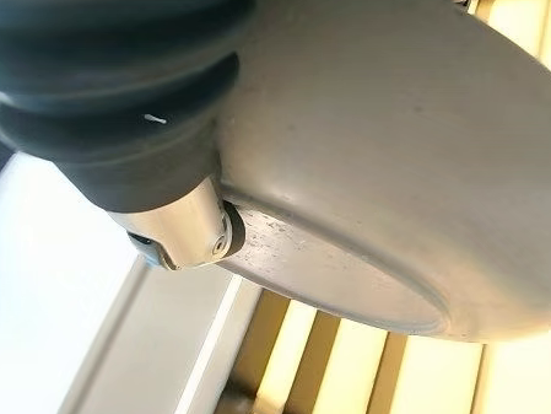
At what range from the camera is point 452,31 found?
0.251 ft

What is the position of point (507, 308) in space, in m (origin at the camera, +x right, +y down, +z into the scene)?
(0.073, 0.032, 0.120)

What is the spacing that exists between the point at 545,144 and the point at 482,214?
0.066 feet

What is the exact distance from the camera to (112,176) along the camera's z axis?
7.9cm

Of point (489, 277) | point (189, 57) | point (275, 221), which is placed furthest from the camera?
point (275, 221)

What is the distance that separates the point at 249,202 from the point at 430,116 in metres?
0.045

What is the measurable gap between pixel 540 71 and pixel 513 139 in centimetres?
1.5

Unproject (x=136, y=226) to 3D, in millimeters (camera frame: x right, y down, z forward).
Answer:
(-34, 5, 96)

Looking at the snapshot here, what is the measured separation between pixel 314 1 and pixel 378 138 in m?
0.032

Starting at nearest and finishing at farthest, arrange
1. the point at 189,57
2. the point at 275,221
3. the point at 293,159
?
1. the point at 189,57
2. the point at 293,159
3. the point at 275,221

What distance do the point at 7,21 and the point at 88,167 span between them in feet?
0.098

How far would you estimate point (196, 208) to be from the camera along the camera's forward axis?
0.095 m

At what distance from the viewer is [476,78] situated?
78 millimetres

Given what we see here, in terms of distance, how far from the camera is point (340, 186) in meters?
0.084

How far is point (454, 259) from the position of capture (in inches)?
3.84

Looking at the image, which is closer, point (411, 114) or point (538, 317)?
point (411, 114)

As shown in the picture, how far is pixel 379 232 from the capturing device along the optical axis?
0.087 metres

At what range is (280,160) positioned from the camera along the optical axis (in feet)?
0.283

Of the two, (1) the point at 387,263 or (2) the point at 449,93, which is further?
(1) the point at 387,263

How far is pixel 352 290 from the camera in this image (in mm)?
201

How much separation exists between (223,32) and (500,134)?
2.39 inches

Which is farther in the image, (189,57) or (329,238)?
(329,238)

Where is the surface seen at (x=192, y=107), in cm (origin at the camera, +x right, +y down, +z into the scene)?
(-1.5, -1.8, 7.1)
